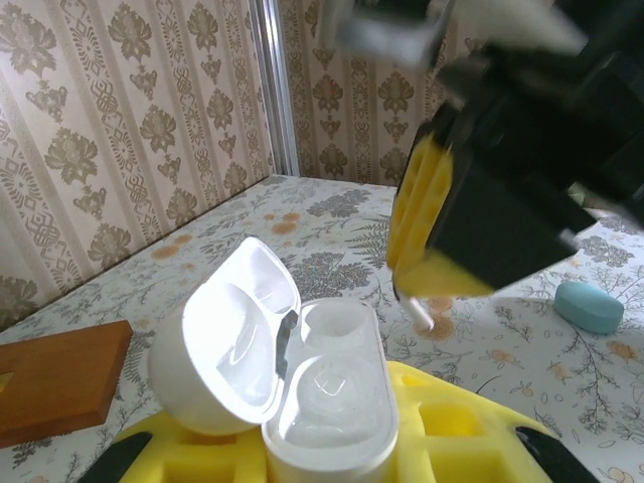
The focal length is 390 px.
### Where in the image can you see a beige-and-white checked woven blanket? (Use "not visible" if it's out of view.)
not visible

### For this image, determine the depth of the point at <167, 284>. No need to be exact. Answer in a sentence.
The point at <167, 284> has a depth from the camera of 51 cm.

### Is the point at <611, 95> out past 7.7 cm from the camera?
Yes

### Give the pixel coordinates of a white rounded plastic charging case. (Use "not visible" if it's out of view.)
<327, 404>

